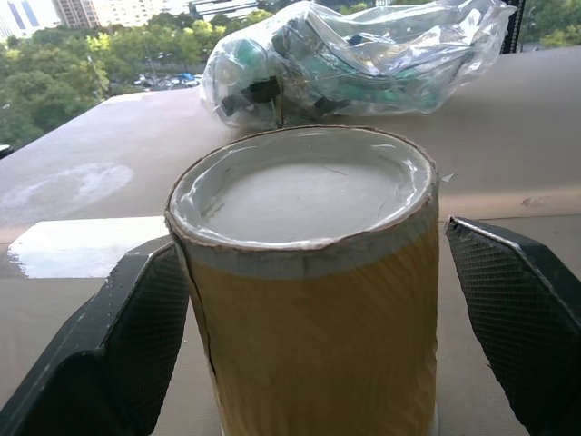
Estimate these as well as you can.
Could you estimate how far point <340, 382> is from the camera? 0.066 meters
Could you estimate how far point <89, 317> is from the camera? 0.061 meters
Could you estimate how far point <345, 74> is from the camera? 0.304 meters
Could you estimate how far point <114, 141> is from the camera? 0.410 meters
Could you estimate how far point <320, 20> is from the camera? 0.310 meters
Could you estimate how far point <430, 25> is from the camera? 0.360 meters
